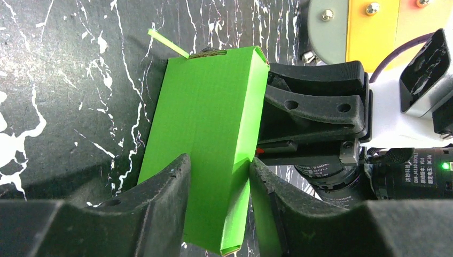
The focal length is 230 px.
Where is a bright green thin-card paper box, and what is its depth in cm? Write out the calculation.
Location: (205, 126)
Opposite edges: (186, 241), (214, 52)
Apparent span = √((214 - 186)² + (241 - 52)²) = 191 px
True span ≈ 12.4 cm
Depth = focal length · true span / apparent span = 230 · 12.4 / 191 = 14.9 cm
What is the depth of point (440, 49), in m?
0.133
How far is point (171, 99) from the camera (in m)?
0.172
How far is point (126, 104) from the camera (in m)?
0.160
